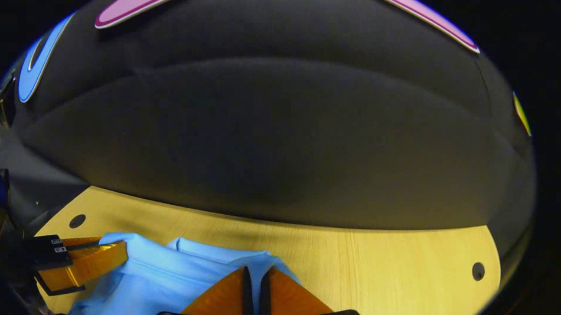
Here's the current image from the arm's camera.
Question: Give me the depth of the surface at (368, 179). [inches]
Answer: 7.2 inches

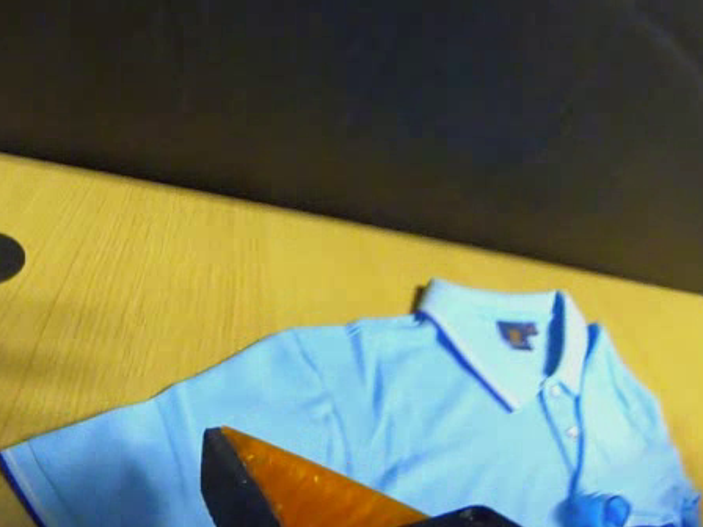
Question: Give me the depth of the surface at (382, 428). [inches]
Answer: 9.7 inches

